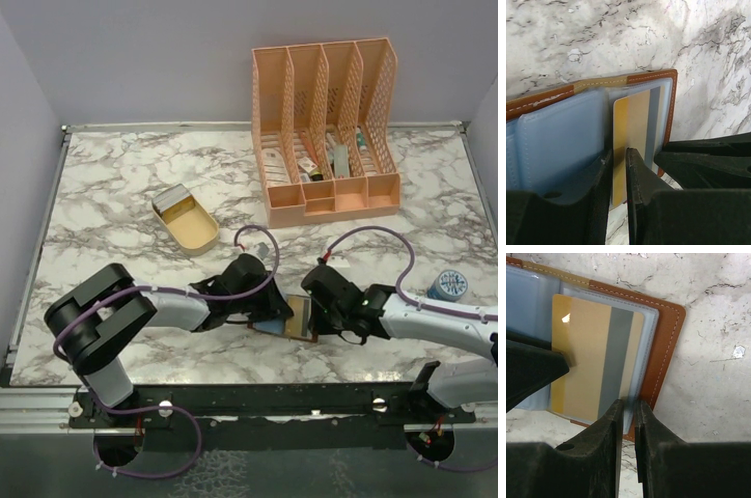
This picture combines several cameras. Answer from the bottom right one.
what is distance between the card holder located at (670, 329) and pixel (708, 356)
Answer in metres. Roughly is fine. about 0.03 metres
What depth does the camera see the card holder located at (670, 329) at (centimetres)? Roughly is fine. about 13 centimetres
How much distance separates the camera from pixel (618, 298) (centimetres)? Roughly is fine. about 13 centimetres
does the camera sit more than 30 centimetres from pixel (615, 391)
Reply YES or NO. NO
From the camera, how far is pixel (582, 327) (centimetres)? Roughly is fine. about 13 centimetres
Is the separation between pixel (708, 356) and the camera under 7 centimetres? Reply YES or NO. NO
